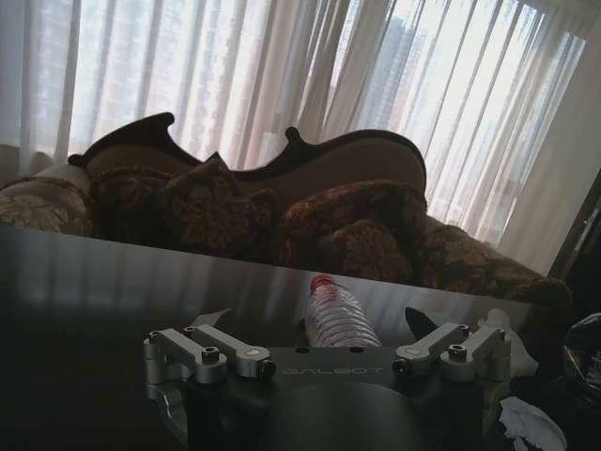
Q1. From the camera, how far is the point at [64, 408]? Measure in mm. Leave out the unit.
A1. 237

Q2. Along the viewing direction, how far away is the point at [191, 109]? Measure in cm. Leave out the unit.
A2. 211.1

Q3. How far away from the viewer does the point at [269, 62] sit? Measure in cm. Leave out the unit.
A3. 213.9

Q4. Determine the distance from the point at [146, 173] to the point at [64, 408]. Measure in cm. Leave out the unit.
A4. 126.2

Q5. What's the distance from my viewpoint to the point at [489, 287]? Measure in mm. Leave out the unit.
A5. 1320

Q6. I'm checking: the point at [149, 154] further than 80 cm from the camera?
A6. Yes

